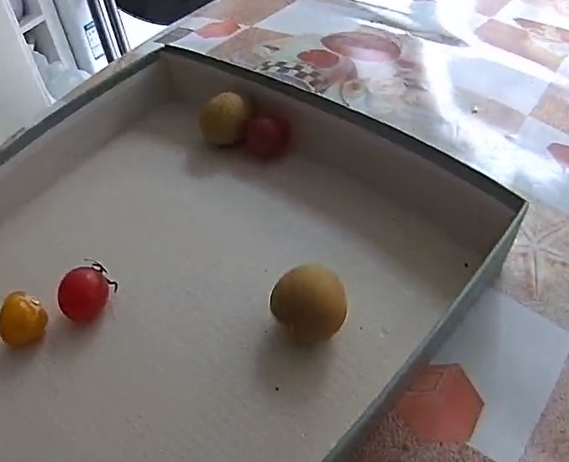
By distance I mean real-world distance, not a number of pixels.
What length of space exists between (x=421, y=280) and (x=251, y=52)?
204 millimetres

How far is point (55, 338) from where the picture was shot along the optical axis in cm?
19.0

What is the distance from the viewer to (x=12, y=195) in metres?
0.236

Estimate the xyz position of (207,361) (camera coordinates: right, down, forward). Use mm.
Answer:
(-27, 46, 178)

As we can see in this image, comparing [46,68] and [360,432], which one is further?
[46,68]

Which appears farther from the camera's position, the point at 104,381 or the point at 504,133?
the point at 504,133

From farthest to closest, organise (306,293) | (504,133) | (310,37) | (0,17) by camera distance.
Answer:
(0,17) > (310,37) > (504,133) > (306,293)

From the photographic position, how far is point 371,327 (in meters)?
0.183

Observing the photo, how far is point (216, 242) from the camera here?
8.48 inches

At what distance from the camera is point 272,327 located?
0.610ft

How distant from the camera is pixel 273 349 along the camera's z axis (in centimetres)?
18.0

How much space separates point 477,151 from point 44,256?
0.212 metres

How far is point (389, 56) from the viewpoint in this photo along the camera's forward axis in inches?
12.39

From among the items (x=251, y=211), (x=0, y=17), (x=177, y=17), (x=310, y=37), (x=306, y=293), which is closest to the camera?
(x=306, y=293)

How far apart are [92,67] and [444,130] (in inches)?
46.56

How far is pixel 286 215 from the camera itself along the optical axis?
223 mm

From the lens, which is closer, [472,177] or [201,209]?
[472,177]

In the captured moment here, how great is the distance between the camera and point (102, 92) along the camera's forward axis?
0.258m

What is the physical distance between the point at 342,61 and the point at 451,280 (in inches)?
6.86

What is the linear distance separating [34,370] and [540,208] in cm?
22.8

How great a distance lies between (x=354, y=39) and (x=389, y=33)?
0.026 meters

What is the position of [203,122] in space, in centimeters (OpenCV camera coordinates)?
(-3.9, -5.4, 24.9)

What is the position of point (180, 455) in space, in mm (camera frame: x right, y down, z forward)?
(-34, 72, 156)
